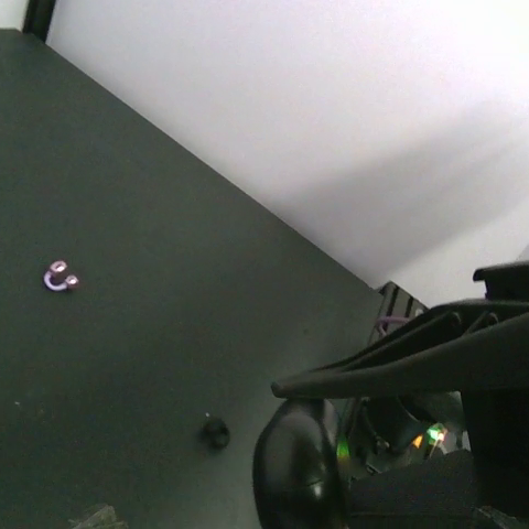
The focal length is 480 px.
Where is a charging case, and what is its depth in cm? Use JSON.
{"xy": [297, 468], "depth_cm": 13.1}
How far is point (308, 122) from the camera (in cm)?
70.8
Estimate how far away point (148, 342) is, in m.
0.456
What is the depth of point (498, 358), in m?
0.131
